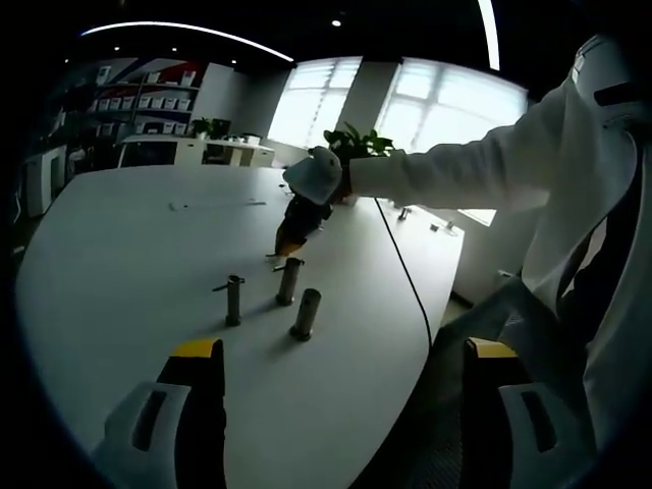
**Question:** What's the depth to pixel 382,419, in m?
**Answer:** About 0.167 m.

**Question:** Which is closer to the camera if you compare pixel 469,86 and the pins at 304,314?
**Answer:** The pins at 304,314.

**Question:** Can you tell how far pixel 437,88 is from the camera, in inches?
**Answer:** About 75.9 in.

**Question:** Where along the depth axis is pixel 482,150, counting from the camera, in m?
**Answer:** About 0.237 m.

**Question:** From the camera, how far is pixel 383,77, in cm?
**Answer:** About 224.2 cm.

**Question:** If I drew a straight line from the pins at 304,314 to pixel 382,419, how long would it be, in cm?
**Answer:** About 14.5 cm.

